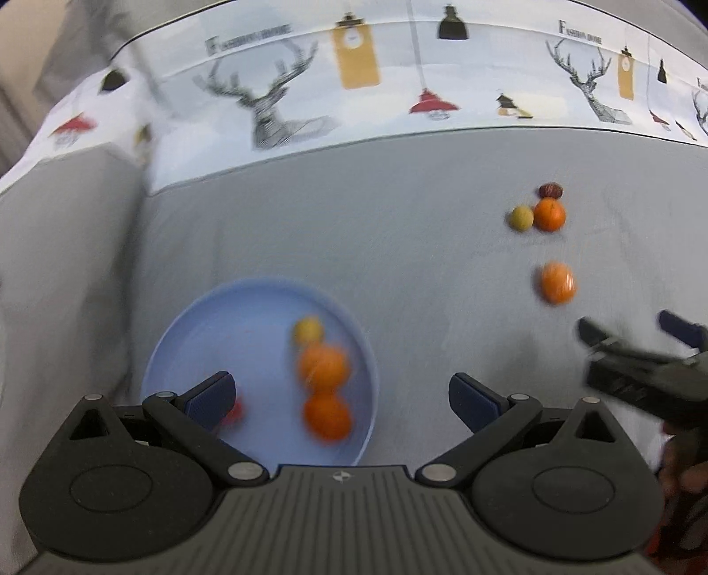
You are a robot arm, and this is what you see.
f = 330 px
which farther the spot at (319, 265) or the spot at (198, 129): the spot at (198, 129)
relative depth the spot at (111, 210) wrt the spot at (106, 522): 246 millimetres
straight-line distance the spot at (402, 444) to the spot at (198, 129): 521 millimetres
straight-line distance the spot at (111, 210) to the spot at (319, 265): 237 millimetres
depth at the spot at (205, 107): 435 millimetres
the spot at (372, 430) distance to camera: 238 millimetres
